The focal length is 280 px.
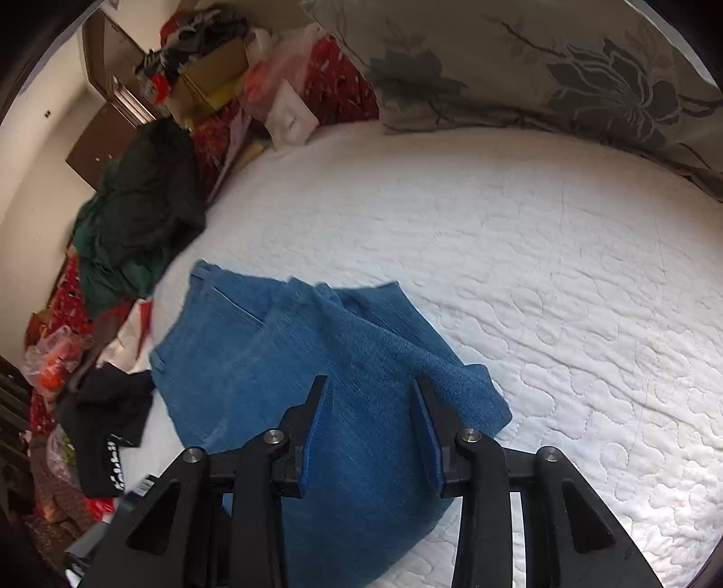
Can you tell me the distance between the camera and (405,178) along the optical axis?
0.28 meters

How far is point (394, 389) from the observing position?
0.14 metres

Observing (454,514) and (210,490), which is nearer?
(210,490)

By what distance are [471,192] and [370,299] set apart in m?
0.15

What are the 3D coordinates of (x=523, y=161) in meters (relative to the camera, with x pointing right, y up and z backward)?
(0.161, 0.152, -0.224)

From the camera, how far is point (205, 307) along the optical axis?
28.8 centimetres

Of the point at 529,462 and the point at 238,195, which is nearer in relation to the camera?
the point at 529,462

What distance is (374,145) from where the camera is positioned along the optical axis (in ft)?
1.19

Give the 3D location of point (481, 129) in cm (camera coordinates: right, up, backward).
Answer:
(14.6, 23.0, -28.0)

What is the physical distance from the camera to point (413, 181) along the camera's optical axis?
27.5 centimetres

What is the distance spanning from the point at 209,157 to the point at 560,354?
1043 millimetres

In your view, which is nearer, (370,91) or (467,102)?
(467,102)

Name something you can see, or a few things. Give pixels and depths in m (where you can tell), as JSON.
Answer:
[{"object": "blue jeans", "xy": [289, 362]}, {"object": "bed", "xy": [542, 280], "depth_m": 0.165}, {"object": "dark green clothes", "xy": [135, 217]}]

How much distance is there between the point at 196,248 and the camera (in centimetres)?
50.9

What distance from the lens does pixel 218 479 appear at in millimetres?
61

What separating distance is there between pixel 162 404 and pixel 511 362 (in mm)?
524

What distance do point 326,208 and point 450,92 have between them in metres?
0.23

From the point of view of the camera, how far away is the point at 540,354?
0.486 ft
